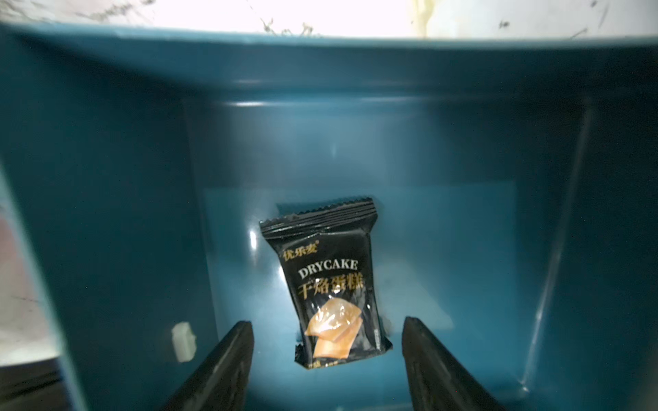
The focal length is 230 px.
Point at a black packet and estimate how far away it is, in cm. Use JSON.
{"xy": [318, 240], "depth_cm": 10.6}
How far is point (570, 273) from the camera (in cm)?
12.7
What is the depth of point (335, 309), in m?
0.112
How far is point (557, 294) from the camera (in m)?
0.134
